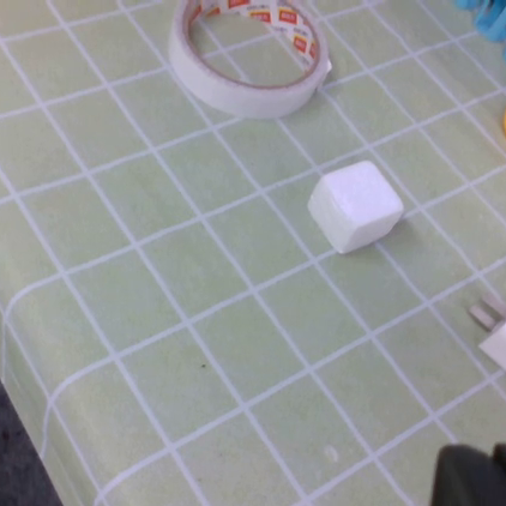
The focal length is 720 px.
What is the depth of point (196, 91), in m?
0.421
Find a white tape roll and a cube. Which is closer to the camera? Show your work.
White tape roll: at (233, 96), depth: about 41.3 cm
Cube: at (353, 204), depth: about 37.2 cm
Depths: 37.2 < 41.3
Closer: cube
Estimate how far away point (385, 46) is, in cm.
48.1
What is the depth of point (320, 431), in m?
0.337
